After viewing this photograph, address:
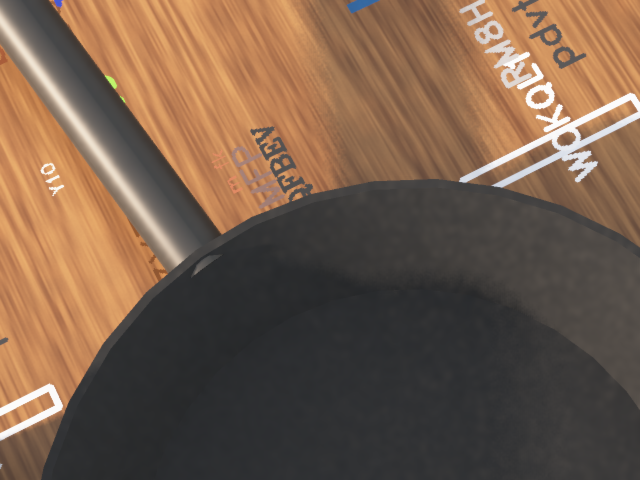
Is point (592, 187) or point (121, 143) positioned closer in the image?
point (121, 143)

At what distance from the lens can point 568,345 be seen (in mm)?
404

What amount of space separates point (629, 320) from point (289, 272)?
0.12 metres

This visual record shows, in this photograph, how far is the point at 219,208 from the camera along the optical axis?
1.385 feet

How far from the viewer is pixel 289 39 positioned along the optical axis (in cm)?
44.2

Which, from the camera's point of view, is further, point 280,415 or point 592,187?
point 592,187

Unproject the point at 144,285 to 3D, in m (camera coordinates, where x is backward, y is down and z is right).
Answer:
(-0.414, 0.016, -0.063)

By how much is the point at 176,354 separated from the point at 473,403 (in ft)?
0.34

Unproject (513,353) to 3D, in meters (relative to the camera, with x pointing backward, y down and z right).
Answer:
(-0.403, 0.040, 0.068)

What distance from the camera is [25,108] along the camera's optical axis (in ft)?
1.42

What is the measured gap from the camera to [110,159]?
0.37m

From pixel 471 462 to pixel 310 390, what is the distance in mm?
60

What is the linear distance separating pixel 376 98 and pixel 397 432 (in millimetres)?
126

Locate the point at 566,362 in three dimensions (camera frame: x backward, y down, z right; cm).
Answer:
(-40.2, 4.3, 8.6)

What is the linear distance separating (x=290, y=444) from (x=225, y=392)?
2.9cm

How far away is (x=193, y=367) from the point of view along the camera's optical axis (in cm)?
39.1

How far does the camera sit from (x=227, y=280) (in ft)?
1.25

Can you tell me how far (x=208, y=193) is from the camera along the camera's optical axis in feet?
1.39

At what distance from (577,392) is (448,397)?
0.04m

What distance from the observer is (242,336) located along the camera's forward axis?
1.312 ft
